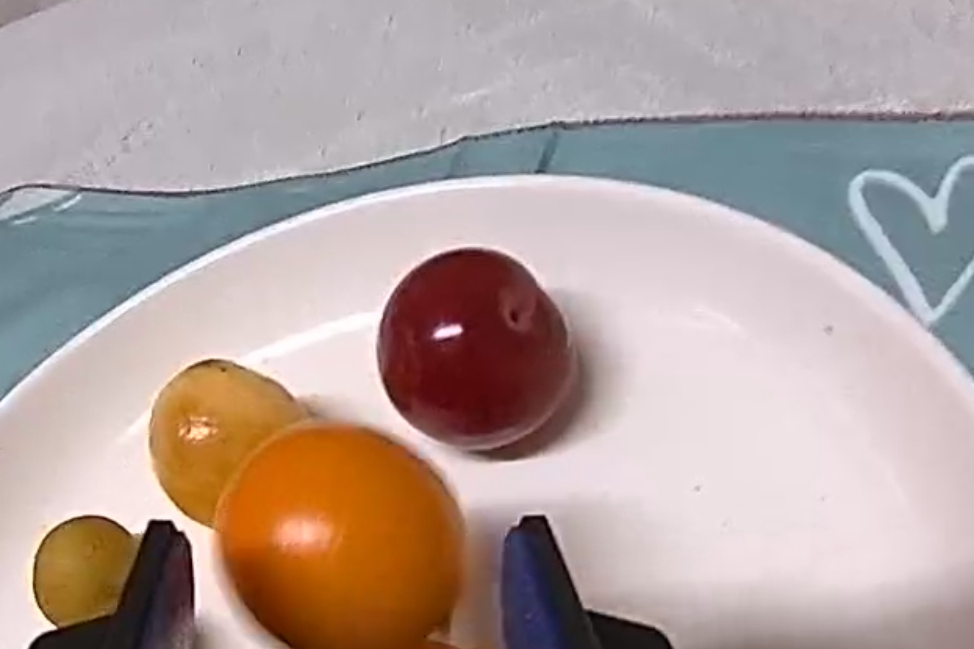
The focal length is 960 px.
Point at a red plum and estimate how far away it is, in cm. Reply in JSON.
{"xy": [474, 351], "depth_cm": 18.8}
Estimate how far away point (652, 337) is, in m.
0.199
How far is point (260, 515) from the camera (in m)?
0.139
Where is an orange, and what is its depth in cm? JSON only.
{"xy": [341, 543], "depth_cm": 13.4}
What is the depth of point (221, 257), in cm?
24.7
